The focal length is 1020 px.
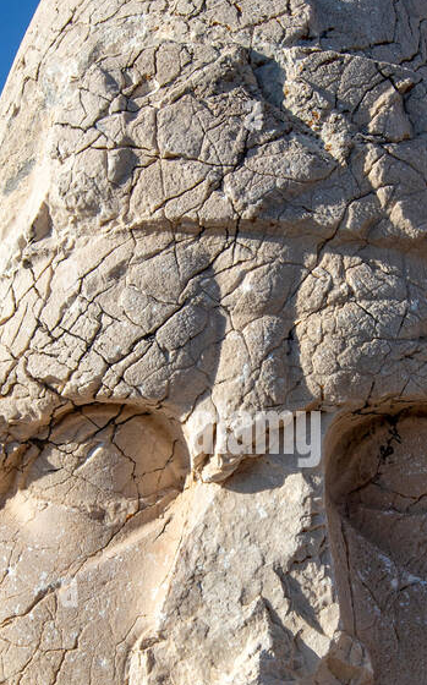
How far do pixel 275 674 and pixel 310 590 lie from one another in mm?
167

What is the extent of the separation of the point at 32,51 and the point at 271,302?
0.99 m

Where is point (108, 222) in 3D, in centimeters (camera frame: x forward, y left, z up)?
(202, 20, 22)

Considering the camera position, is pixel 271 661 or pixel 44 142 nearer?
pixel 271 661

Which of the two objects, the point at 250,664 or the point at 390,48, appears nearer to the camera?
the point at 250,664

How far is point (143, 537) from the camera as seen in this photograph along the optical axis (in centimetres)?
197

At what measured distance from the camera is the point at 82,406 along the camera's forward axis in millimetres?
2006

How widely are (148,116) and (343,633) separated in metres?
1.04

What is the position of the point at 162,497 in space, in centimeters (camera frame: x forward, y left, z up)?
(201, 10, -31)

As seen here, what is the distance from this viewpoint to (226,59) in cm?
207

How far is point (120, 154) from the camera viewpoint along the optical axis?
2.02 metres

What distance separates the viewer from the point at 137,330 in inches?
76.8

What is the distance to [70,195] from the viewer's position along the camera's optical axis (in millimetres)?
2034

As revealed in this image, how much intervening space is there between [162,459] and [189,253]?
0.40 meters

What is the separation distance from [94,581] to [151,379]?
1.33 ft

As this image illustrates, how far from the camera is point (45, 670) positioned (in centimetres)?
190

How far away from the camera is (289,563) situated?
5.92 feet

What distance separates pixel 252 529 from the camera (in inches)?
72.6

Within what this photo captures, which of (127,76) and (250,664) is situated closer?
(250,664)

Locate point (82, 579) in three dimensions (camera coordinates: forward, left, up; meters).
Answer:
(1.94, 0.25, -0.46)

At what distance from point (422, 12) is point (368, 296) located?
76cm
